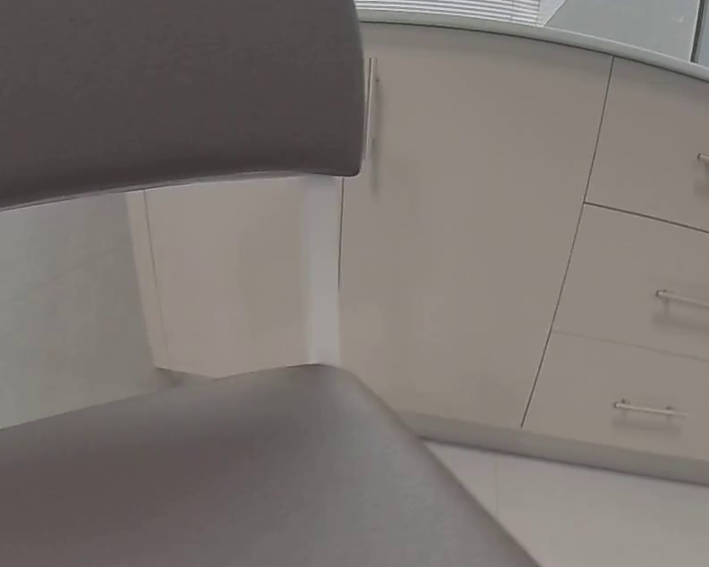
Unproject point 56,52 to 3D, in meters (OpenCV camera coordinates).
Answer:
(-0.182, -0.151, 0.257)

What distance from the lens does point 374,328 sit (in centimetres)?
84.1

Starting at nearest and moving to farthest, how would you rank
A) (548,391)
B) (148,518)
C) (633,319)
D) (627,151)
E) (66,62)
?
(148,518)
(66,62)
(627,151)
(633,319)
(548,391)

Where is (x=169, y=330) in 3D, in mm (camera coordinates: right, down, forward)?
(-389, 89, 947)

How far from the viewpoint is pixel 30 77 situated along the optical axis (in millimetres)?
253

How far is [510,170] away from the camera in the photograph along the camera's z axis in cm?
69.2

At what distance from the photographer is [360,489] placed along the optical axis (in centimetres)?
26.3

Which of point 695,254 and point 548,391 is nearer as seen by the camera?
point 695,254

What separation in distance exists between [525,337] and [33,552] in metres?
0.753

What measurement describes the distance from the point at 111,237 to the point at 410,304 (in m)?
0.558

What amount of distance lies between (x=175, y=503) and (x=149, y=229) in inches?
28.57

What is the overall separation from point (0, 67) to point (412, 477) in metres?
0.367

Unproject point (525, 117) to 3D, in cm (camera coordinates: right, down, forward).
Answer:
(24.6, -25.1, 66.1)

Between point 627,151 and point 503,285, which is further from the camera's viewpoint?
point 503,285

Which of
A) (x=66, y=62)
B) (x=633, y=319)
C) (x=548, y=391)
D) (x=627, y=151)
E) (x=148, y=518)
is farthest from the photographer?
(x=548, y=391)

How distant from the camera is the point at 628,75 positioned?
0.600 meters

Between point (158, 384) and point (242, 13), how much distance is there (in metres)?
0.904

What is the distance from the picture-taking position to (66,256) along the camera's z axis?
708 mm

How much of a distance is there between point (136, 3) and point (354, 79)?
0.527ft

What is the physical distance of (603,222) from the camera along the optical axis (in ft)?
2.231

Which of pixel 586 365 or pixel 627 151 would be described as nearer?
pixel 627 151

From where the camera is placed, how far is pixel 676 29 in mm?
963

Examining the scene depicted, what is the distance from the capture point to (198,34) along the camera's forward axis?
0.294 m
